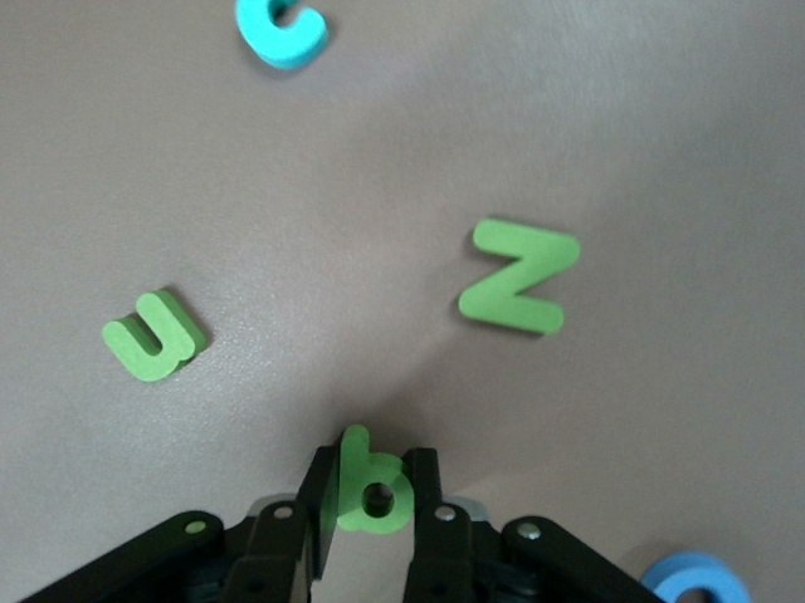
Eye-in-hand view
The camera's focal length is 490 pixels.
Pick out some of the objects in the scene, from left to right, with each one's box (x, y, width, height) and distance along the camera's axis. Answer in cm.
- blue foam letter: [235, 0, 93, 69], 13.6 cm
- blue foam letter: [641, 551, 110, 52], 15.6 cm

